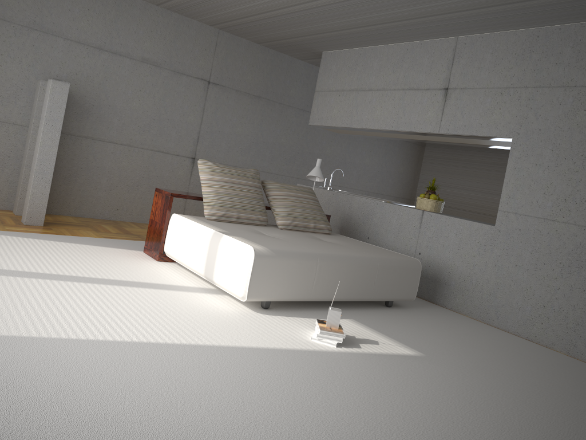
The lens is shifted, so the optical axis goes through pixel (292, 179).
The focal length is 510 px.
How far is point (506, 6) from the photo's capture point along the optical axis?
4.93 m

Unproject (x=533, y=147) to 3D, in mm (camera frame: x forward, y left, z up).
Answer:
(5162, -2450, 326)

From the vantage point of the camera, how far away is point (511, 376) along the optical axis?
368cm

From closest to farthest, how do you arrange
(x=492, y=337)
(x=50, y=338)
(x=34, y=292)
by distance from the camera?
(x=50, y=338) → (x=34, y=292) → (x=492, y=337)

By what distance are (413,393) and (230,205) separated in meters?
2.83

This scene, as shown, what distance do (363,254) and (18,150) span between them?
4582mm

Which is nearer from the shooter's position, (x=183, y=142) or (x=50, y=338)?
(x=50, y=338)

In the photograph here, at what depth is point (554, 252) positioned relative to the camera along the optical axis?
4845mm

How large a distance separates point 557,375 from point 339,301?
5.96 ft

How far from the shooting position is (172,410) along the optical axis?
2.27 metres

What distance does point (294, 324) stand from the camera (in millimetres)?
3928

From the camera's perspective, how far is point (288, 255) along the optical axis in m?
4.18

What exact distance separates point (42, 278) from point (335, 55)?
5411 mm

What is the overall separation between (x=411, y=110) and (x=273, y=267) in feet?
10.9

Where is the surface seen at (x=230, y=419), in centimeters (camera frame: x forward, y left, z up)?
(229, 28, -108)

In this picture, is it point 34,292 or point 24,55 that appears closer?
point 34,292

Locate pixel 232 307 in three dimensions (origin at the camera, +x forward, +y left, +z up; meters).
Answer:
(4.05, 0.49, -1.03)

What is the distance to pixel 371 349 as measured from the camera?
3689mm

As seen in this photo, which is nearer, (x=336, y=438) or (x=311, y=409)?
(x=336, y=438)

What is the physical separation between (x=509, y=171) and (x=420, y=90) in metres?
1.64

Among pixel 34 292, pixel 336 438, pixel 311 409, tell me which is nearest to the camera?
pixel 336 438

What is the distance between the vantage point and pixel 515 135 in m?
5.33

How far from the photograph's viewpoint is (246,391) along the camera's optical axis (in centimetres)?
261
